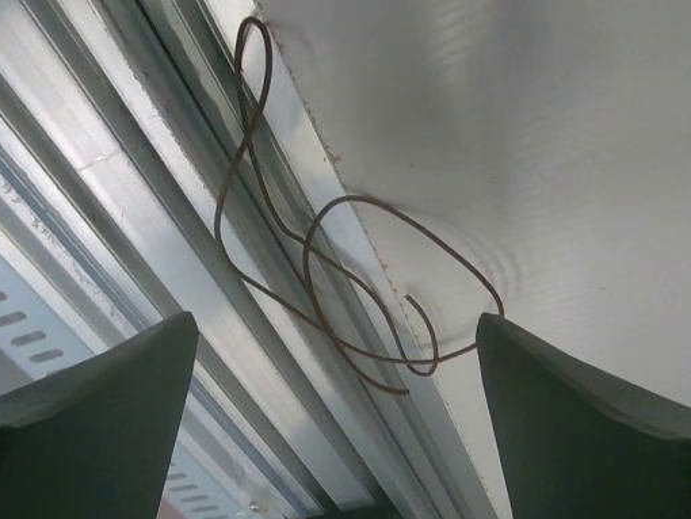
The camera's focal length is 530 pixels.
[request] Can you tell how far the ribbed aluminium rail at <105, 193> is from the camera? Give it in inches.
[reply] 6.9
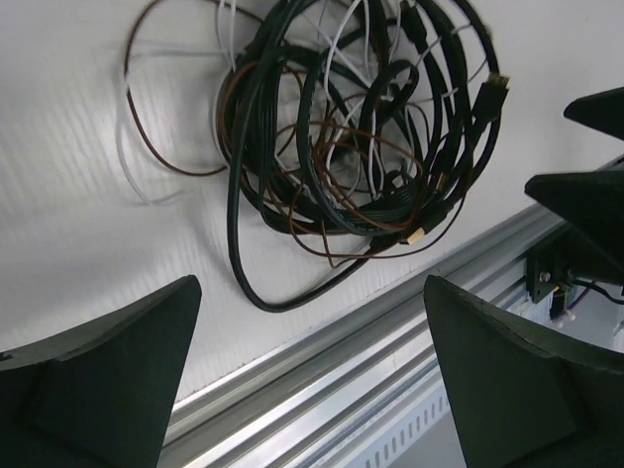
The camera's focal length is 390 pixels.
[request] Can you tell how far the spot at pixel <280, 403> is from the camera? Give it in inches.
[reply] 10.1
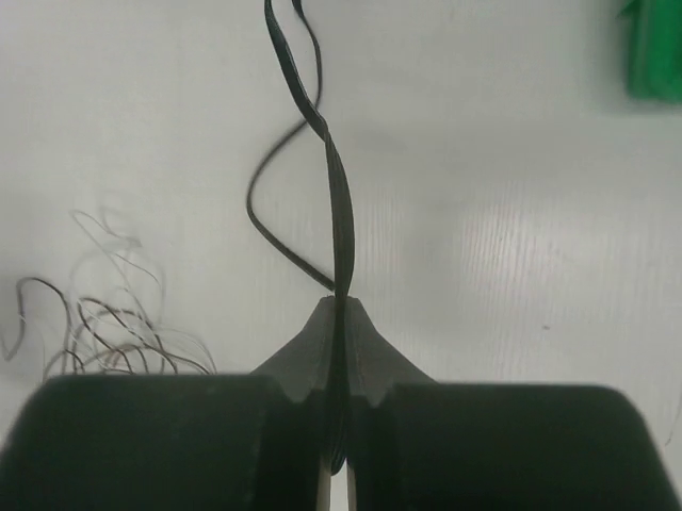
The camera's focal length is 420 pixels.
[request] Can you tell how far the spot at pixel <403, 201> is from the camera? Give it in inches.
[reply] 11.7
